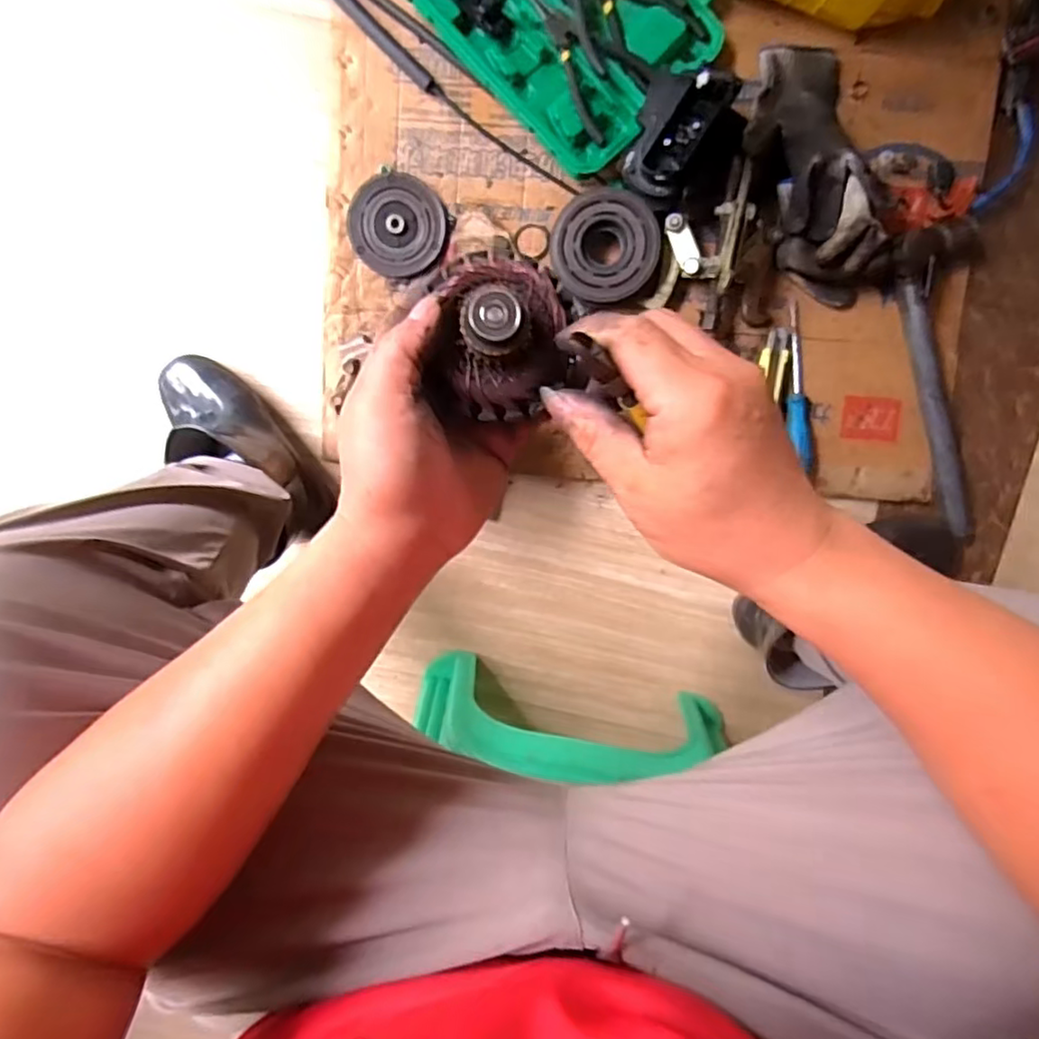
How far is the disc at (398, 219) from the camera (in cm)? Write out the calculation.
Opposite edges: (398, 171), (398, 282)
Physical size ≈ 11.9 cm
Size in the image = 282 − 171 = 111 px
Focal length ≈ 640 px
Distance from the camera = focal length × physical size ÷ size in the image = 640 × 11.9 ÷ 111 = 68.6 cm
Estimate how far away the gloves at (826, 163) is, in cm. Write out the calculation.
Opposite edges: (774, 46), (849, 306)
Physical size ≈ 26.8 cm
Size in the image = √((849 − 774)² + (306 − 46)²) = 271 px
Distance from the camera = focal length × physical size ÷ size in the image = 640 × 26.8 ÷ 271 = 63.3 cm
